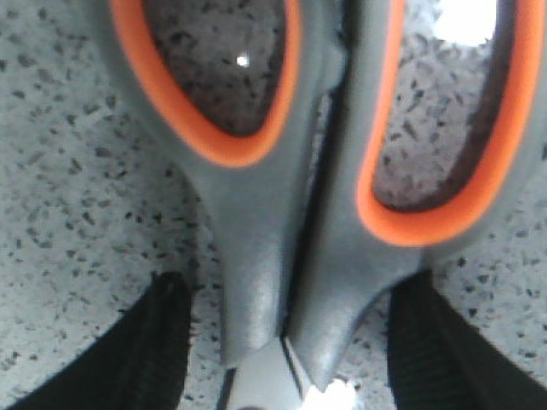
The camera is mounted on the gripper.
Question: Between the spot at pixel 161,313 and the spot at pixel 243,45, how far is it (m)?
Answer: 0.048 m

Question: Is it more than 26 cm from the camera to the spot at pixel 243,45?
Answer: no

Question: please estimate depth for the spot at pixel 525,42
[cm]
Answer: 9.8 cm

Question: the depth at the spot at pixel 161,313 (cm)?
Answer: 9.7 cm

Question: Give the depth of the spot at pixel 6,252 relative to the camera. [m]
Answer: 0.128 m

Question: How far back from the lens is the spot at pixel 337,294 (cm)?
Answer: 11.8 cm

